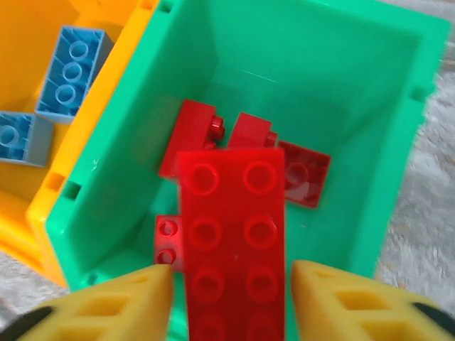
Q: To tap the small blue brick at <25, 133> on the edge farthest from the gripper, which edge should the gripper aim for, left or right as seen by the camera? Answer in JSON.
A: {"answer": "left"}
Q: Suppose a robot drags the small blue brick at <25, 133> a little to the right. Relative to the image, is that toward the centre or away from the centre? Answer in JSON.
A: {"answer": "toward the centre"}
